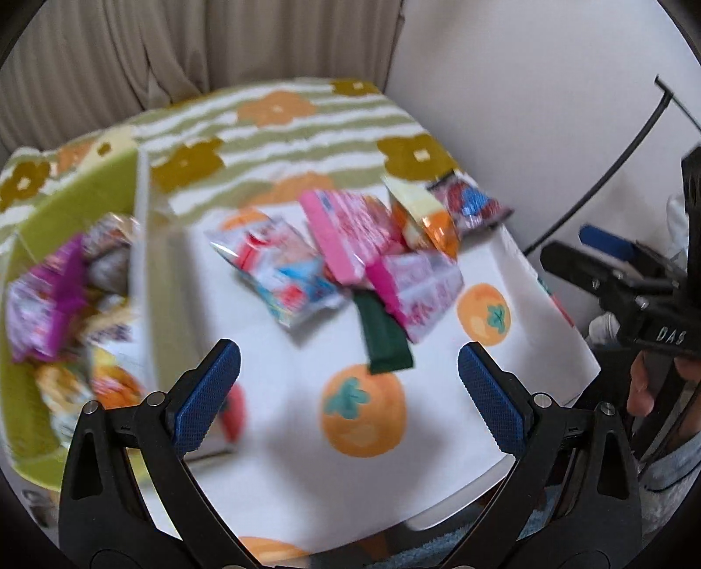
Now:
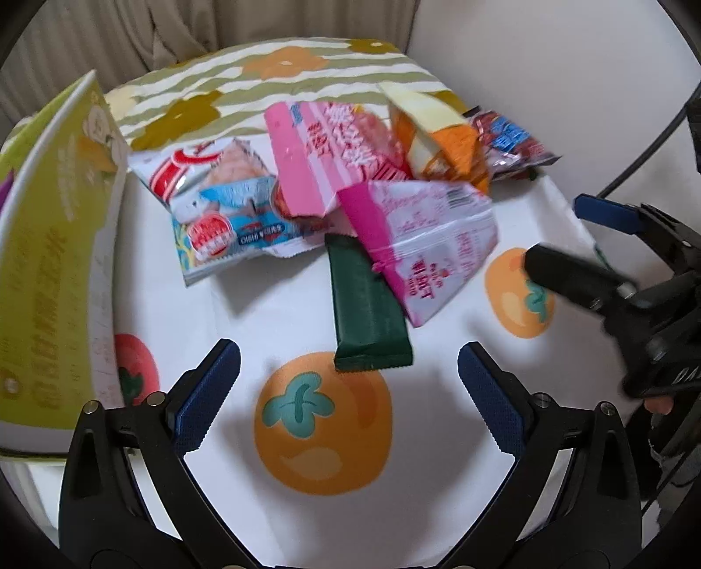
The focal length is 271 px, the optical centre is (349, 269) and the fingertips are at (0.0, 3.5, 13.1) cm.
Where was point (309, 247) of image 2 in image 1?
[346, 299]
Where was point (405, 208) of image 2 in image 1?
[405, 273]
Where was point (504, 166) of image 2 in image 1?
[470, 229]
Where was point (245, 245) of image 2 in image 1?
[313, 303]
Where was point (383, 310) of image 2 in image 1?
[393, 335]
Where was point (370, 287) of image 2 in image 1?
[384, 321]
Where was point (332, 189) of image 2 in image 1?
[361, 265]
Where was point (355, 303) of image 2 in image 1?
[376, 332]
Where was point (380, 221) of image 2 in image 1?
[390, 281]
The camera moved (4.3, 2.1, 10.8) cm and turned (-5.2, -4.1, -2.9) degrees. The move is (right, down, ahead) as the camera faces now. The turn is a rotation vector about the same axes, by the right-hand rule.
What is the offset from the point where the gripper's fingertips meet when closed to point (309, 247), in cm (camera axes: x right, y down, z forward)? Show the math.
Match in image 1: (346, 299)
Lens distortion: small
Corrected for the turn = (346, 299) rotated by (5.2, 4.1, 2.9) degrees = (364, 275)
Parallax in x = 364 - 309 = 55 px
Pixels from centre = 364 - 349 = 15 px
Depth = (focal length · move right - pixels from centre · move ahead) / parallax = (271 · 4.3 - 15 · 10.8) / 55 = (1165.3 - 162) / 55 = 1003.3 / 55 = 18.2 cm
Right of the camera = (x - centre x) · depth / focal length = (309 - 349) · 18.2 / 271 = -2.7 cm
Down from the camera = (y - centre y) · depth / focal length = (247 - 269) · 18.2 / 271 = -1.5 cm
From the fingertips = (right, down, depth) - fingertips = (-2.7, -1.5, 18.2) - (0.0, 3.5, 13.1) = (-2.7, -5.0, 5.1) cm
Would closing now pinch that exact spot? no
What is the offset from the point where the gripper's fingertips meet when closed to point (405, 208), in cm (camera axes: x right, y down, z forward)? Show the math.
Match in image 1: (405, 273)
Lens distortion: small
Corrected for the turn = (405, 273) rotated by (5.2, 4.1, 2.9) degrees = (426, 252)
Parallax in y = 252 - 208 = 44 px
Pixels from centre = 252 - 269 = -17 px
Depth = (focal length · move down - pixels from centre · move ahead) / parallax = (271 · 2.1 - (-17) · 10.8) / 44 = (569.1 - (-183.6)) / 44 = 752.7 / 44 = 17.1 cm
Right of the camera ≈ 3.6 cm
Down from the camera ≈ -4.0 cm
From the fingertips = (right, down, depth) - fingertips = (3.6, -4.0, 17.1) - (0.0, 3.5, 13.1) = (3.6, -7.5, 4.0) cm
Would closing now pinch that exact spot? no
